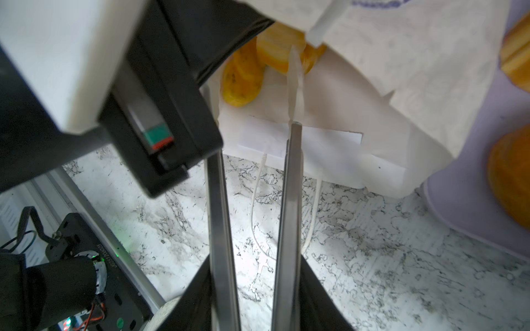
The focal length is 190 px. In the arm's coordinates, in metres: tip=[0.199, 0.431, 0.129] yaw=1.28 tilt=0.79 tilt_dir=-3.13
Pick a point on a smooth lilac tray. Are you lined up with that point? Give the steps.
Smooth lilac tray: pixel (461, 200)
Where the gripper would land, going straight down: (255, 265)
Offset right in the image ≈ 0.157 m
Offset up in the image ≈ 0.033 m
Image right, in the arm's axes = (cos(yaw), sin(yaw)) = (cos(1.28), sin(1.28)) = (0.287, 0.958)
Image up, in the arm's axes = (-sin(yaw), cos(yaw)) = (-0.958, 0.287)
Move = offset right × image right + offset up × image up = 0.157 × (0.287, 0.958) + 0.033 × (-0.958, 0.287) = (0.013, 0.160) m
Target = tip + move = (0.199, 0.431) + (0.013, 0.160) = (0.212, 0.591) m
Length of the move = √(0.013² + 0.160²) = 0.161 m
Lined up (within 0.02 m)? 0.161 ≥ 0.02, so no
